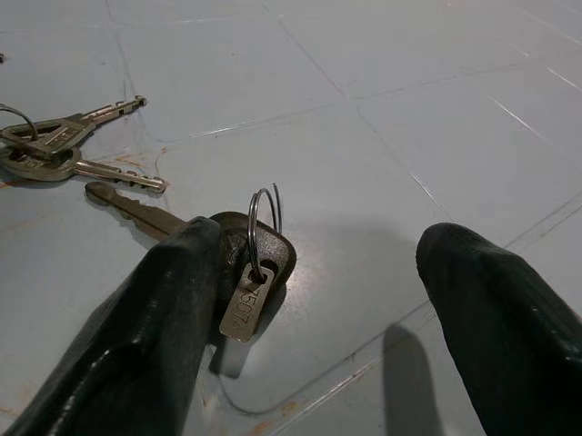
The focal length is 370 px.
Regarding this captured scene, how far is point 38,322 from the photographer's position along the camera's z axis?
0.334ft

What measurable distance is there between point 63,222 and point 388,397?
117 millimetres

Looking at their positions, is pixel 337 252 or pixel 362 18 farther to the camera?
pixel 362 18

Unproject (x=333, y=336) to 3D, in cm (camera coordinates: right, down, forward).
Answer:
(1.4, 3.9, 11.4)

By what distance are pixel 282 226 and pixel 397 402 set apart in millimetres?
69

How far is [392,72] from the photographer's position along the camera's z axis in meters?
0.250

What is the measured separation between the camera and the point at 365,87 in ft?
0.747

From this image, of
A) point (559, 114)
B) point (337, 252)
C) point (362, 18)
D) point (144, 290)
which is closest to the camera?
point (144, 290)

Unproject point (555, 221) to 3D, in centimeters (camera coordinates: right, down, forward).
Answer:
(12.6, 0.5, 17.4)

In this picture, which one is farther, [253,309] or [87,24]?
[87,24]

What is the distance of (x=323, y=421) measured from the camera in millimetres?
98

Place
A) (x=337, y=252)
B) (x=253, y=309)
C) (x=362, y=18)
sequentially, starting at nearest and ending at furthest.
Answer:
(x=253, y=309), (x=337, y=252), (x=362, y=18)

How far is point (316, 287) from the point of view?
0.124 metres

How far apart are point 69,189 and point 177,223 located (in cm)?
4.3

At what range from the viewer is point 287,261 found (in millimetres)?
117

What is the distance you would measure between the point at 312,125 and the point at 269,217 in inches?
2.73

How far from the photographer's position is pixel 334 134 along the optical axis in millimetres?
188

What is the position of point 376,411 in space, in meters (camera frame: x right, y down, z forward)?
(0.024, 0.055, 0.102)

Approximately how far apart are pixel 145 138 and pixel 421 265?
12.2 centimetres

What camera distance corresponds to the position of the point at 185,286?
0.070 meters

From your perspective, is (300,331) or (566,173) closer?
(300,331)

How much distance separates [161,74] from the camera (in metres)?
0.196

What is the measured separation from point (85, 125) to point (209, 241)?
10.0 centimetres
